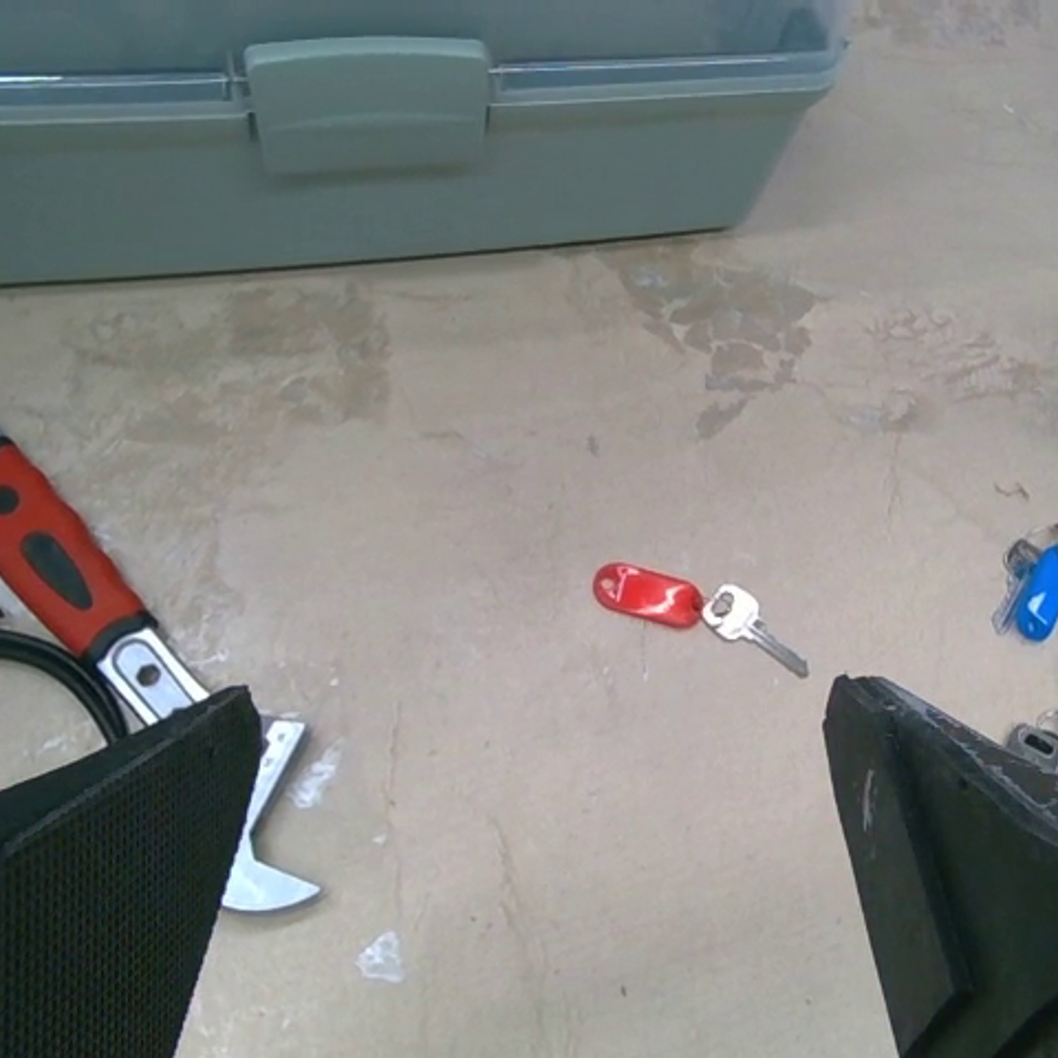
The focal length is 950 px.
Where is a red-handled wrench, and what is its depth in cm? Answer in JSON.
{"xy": [38, 545], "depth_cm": 37.4}
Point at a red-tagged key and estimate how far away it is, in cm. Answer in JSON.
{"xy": [642, 594], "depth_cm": 41.9}
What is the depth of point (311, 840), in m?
0.357
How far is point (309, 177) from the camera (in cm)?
40.5
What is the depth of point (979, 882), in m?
0.094
